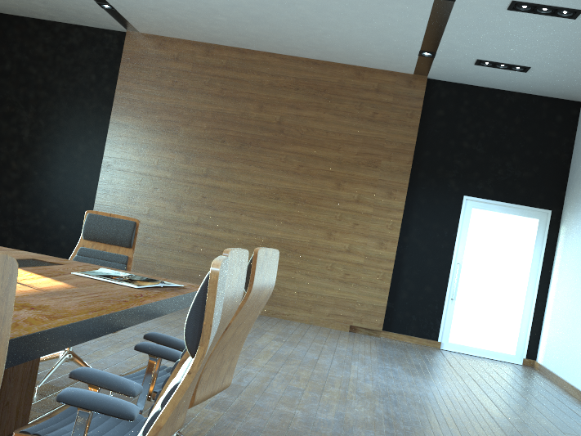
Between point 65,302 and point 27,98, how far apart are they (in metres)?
8.95

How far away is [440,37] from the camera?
27.2 feet

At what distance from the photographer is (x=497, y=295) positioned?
10068 mm

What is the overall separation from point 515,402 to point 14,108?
26.9ft

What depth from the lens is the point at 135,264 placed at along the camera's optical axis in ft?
34.4

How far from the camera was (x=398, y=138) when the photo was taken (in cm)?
1017

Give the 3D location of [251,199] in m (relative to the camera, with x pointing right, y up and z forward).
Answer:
(-0.56, 0.27, 10.35)

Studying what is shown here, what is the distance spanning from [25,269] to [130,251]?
1354 mm

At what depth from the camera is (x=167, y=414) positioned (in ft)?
4.77

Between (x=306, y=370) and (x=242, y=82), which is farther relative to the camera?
(x=242, y=82)

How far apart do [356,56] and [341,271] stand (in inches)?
117

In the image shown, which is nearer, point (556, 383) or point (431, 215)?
point (556, 383)

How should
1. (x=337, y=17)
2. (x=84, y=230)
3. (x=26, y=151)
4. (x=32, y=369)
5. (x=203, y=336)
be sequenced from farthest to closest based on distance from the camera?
(x=26, y=151), (x=337, y=17), (x=84, y=230), (x=32, y=369), (x=203, y=336)

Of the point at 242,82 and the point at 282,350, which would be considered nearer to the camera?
the point at 282,350

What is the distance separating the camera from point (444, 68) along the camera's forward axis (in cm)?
958

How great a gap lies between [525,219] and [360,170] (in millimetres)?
2379

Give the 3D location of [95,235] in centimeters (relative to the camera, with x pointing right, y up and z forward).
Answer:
(-133, -12, 492)

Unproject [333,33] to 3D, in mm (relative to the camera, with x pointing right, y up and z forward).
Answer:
(531, 2259, 8914)

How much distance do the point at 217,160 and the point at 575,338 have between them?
5280 millimetres

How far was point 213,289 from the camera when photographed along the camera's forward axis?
4.85 feet

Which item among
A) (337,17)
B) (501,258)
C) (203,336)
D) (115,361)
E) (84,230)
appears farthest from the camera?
(501,258)

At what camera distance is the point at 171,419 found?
2511 millimetres

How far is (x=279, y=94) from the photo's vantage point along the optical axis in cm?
1037
